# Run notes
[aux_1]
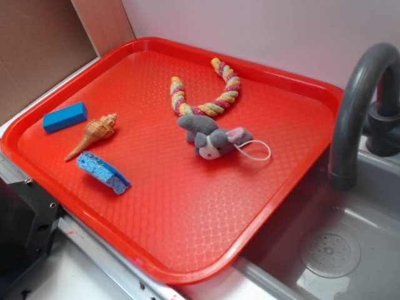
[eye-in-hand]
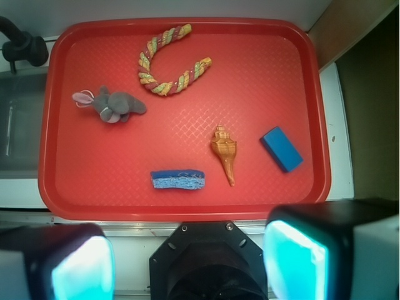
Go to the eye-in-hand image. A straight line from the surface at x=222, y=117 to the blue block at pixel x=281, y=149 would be 10.7 cm long.
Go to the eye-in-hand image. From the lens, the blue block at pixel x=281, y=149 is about 32.3 cm away.
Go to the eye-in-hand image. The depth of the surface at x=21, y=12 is 32.0 cm.
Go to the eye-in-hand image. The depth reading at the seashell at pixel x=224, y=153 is 31.8 cm.
